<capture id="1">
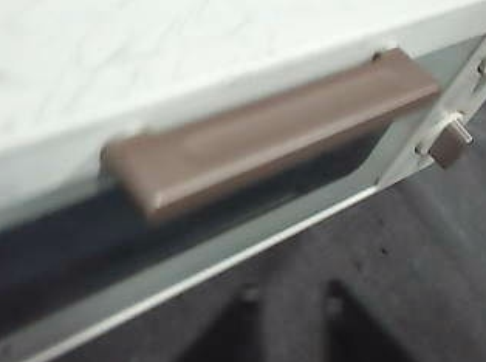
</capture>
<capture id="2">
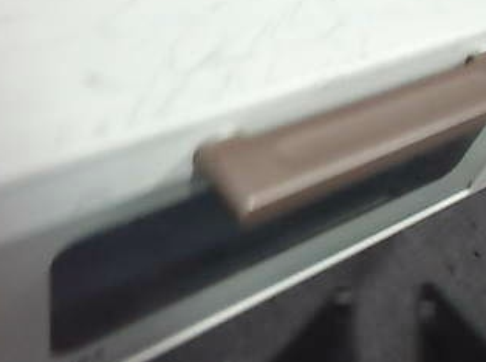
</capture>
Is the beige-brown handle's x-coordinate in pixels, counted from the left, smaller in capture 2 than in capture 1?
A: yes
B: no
B: no
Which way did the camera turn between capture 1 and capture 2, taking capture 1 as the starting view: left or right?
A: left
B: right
A: left
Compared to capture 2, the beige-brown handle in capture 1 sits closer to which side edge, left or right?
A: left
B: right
A: left
